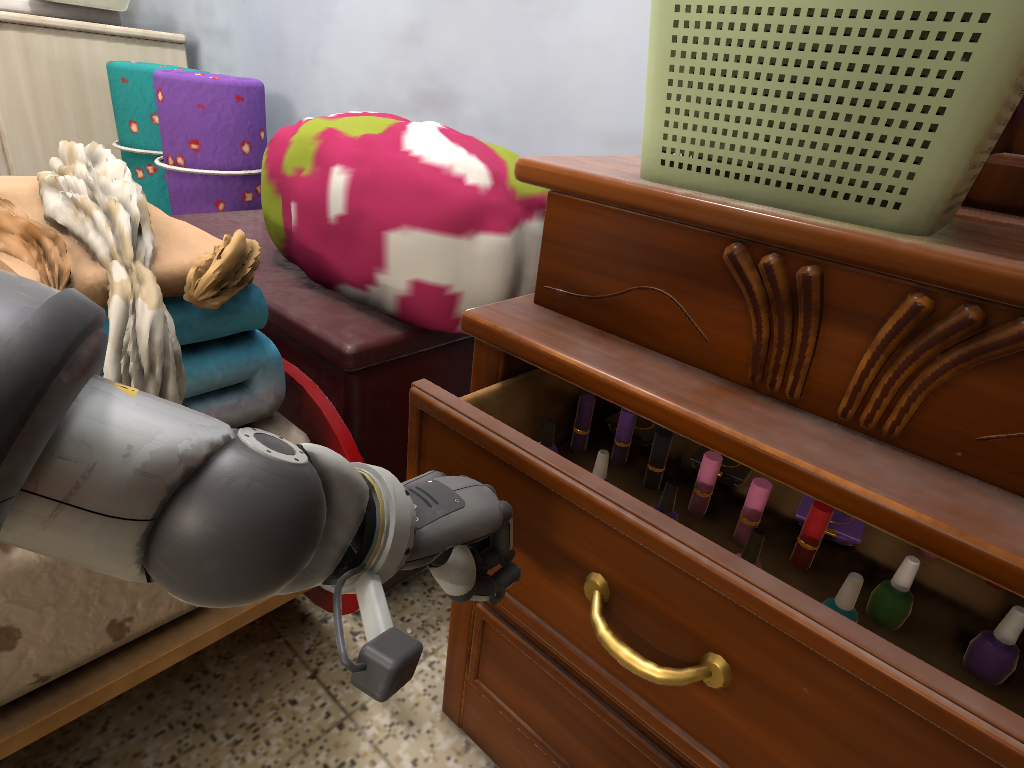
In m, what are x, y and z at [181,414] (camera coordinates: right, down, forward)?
(-0.128, 0.012, 0.235)

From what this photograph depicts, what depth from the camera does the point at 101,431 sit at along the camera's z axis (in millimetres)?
210

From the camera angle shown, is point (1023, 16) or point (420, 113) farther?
point (420, 113)

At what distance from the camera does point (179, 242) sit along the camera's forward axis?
0.708 meters

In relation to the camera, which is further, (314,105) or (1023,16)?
(314,105)

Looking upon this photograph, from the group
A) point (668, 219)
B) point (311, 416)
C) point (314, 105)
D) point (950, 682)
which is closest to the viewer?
point (950, 682)

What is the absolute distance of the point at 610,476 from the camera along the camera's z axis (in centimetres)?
70.1

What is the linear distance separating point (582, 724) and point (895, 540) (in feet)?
1.301

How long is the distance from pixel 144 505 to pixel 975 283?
47.5 centimetres

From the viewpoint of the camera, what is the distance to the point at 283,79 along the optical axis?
5.077ft

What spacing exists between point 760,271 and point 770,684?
0.297m

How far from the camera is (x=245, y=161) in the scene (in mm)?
1447

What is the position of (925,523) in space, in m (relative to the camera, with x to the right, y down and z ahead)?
(0.259, 0.087, 0.380)

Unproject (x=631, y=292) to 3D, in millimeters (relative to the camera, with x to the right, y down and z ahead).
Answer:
(113, -86, 572)

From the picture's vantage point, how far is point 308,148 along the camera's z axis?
3.059 ft

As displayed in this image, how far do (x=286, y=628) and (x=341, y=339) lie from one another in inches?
20.17

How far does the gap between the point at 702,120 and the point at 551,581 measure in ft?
1.291

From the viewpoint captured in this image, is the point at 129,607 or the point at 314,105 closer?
the point at 129,607

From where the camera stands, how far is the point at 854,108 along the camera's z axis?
431 millimetres

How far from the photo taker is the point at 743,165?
19.50 inches

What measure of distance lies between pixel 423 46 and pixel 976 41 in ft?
3.412

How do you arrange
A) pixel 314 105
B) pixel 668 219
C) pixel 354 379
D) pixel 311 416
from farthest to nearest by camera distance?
pixel 314 105 → pixel 354 379 → pixel 311 416 → pixel 668 219

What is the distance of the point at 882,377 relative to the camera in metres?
0.445
